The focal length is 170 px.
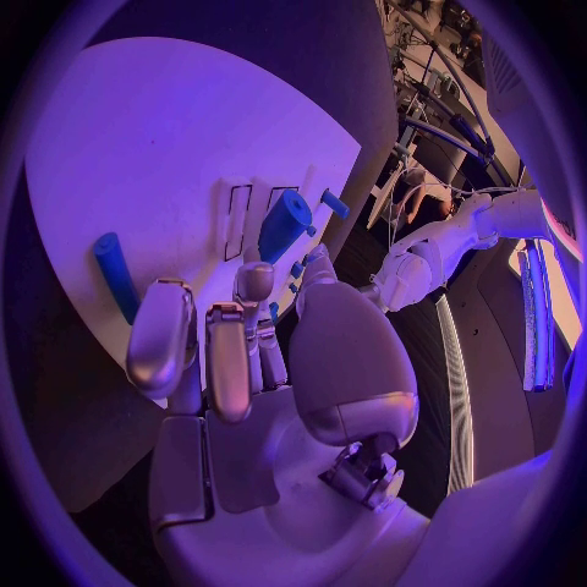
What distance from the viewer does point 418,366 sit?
4.256 feet

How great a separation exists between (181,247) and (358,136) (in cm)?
29.4

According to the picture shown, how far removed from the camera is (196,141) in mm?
66

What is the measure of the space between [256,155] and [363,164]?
333mm

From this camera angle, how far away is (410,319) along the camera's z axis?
1641 mm

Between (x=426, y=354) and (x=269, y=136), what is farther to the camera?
(x=426, y=354)

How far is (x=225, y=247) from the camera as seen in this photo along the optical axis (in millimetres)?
122

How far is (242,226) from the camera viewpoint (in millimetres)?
122

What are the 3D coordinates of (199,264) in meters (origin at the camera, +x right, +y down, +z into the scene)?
(-0.072, -0.018, 0.122)

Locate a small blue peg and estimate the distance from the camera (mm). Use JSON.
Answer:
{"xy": [333, 204], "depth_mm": 215}

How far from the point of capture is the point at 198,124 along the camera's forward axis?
0.06m

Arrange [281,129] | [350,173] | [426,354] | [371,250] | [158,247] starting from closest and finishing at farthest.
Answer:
[158,247] < [281,129] < [350,173] < [426,354] < [371,250]

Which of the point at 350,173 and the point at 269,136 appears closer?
the point at 269,136

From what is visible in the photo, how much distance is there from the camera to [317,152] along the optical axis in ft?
0.52

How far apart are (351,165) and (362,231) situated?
2188 mm

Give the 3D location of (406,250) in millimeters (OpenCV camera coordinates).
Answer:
(248, -72, 290)

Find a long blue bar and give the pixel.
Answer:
(116, 274)

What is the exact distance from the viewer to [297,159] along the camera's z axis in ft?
0.47

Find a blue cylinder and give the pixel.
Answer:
(284,224)

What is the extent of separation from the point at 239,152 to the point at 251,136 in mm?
13
